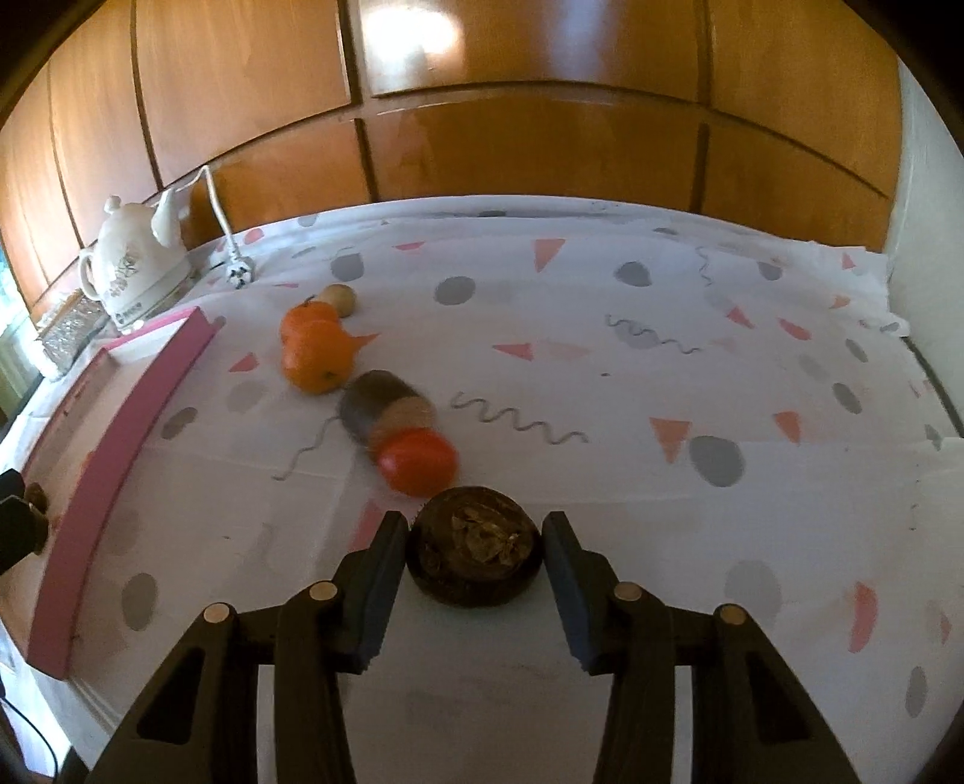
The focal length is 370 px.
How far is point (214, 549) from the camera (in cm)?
12.9
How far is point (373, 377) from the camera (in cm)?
15.4
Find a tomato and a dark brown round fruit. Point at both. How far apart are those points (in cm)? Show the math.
Tomato: at (416, 461), depth: about 13.6 cm
Dark brown round fruit: at (473, 548), depth: about 10.3 cm
Offset in the image plane: about 3.0 cm
Depth offset = 13.6 - 10.3 = 3.3 cm
Total distance = sqrt(offset in the image plane^2 + depth offset^2) = sqrt(3.0^2 + 3.3^2) = 4.5 cm
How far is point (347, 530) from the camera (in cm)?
13.8
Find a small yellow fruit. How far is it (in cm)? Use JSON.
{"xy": [339, 295], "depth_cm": 23.9}
